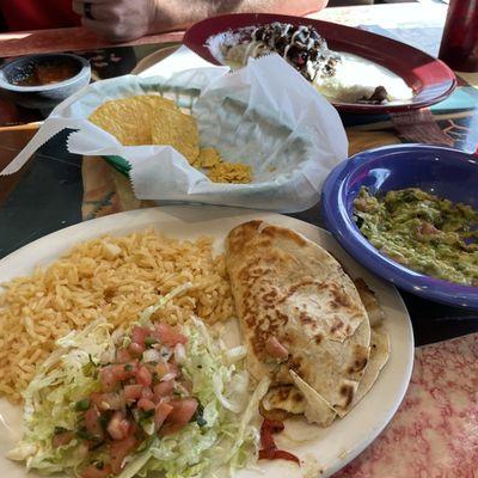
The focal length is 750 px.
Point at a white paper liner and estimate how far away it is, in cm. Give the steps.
Pixel: (225, 122)
Endpoints: (43, 127), (347, 141)
Size in pixels = sqrt((347 - 43)^2 + (141 - 127)^2) = 304 px
Real size: about 26.6 cm
Depth = focal length * real size / size in pixels = 750 * 26.6 / 304 = 65.6 cm
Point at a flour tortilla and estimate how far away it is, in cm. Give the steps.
Pixel: (298, 317)
Endpoints: (250, 221), (348, 410)
Size in pixels = sqrt((348 - 250)^2 + (410 - 221)^2) = 213 px
Real size: about 14.3 cm
Depth = focal length * real size / size in pixels = 750 * 14.3 / 213 = 50.4 cm
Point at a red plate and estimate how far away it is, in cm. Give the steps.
Pixel: (353, 42)
Endpoints: (192, 25), (455, 83)
Size in pixels = sqrt((455 - 192)^2 + (83 - 25)^2) = 269 px
Real size: about 29.8 cm
Depth = focal length * real size / size in pixels = 750 * 29.8 / 269 = 83.1 cm
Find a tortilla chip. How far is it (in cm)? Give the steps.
Pixel: (126, 120)
Endpoints: (93, 111), (149, 127)
Size in pixels = sqrt((149 - 93)^2 + (127 - 111)^2) = 58 px
Real size: about 5.0 cm
Depth = focal length * real size / size in pixels = 750 * 5.0 / 58 = 64.7 cm
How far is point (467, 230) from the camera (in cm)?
58.2
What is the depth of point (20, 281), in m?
0.518
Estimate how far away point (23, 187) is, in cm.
63.4
